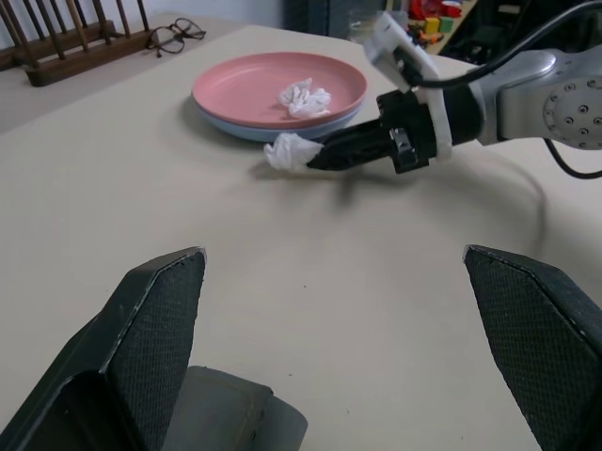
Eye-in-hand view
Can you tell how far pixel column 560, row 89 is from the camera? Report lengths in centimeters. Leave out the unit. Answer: 25.1
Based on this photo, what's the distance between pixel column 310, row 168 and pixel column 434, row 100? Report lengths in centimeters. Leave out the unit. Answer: 11.9
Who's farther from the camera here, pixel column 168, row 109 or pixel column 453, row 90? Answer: pixel column 168, row 109
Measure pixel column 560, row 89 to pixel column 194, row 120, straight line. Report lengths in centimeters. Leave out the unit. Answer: 34.3
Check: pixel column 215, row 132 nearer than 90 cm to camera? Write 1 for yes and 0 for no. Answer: 1
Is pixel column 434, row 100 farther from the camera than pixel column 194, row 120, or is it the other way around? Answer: pixel column 194, row 120
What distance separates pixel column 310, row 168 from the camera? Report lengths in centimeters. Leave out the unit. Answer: 34.0
